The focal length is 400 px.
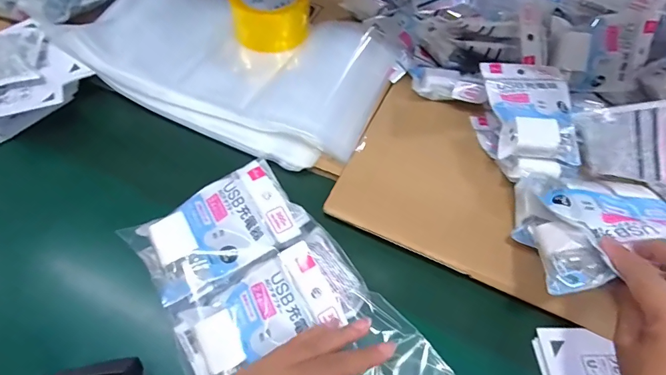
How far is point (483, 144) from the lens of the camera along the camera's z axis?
0.512 metres

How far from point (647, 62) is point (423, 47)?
283 mm

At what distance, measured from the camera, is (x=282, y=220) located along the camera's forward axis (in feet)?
1.236

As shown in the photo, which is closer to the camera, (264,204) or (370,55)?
(264,204)

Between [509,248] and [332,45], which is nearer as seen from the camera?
[509,248]

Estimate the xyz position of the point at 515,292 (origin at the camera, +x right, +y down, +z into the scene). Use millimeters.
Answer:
(179, 103, 403)

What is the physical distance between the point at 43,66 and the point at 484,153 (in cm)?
56.4

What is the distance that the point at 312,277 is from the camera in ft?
1.207

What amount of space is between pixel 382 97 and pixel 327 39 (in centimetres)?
11.2

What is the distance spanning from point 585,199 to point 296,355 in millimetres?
292

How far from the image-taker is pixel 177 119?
51.2 centimetres

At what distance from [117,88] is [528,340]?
0.555m

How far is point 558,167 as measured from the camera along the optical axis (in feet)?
1.496

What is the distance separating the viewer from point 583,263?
32.2cm

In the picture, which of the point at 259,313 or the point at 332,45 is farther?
the point at 332,45

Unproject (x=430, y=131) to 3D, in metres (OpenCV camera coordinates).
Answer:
(0.127, -0.073, 0.524)

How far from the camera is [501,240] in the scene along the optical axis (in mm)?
434

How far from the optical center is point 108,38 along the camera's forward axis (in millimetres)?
526

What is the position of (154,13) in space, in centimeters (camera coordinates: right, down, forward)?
(-27.1, -26.3, 59.0)

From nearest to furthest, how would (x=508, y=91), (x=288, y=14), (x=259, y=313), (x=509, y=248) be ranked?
(x=259, y=313) → (x=509, y=248) → (x=508, y=91) → (x=288, y=14)

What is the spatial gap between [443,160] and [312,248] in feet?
0.713

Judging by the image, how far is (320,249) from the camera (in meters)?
0.387

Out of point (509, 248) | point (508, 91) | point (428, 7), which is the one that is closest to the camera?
point (509, 248)
